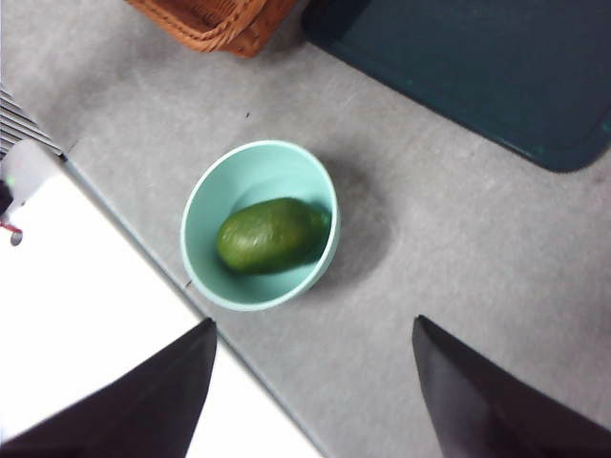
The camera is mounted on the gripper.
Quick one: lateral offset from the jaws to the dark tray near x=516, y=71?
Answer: 145 mm to the right, more or less.
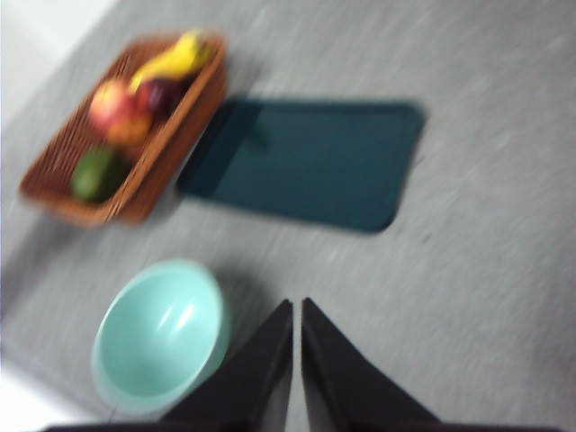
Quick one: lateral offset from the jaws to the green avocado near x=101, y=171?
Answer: 231 mm to the left, more or less.
